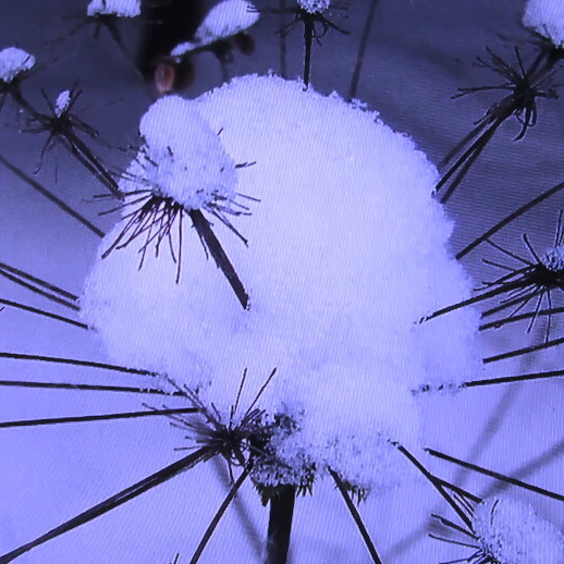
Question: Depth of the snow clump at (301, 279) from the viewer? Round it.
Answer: 6 inches

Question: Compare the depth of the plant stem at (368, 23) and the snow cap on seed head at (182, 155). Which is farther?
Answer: the plant stem

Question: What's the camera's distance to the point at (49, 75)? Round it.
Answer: 9 inches

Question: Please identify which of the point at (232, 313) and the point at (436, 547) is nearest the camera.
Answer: the point at (232, 313)

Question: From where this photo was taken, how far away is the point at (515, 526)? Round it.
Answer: 6 inches

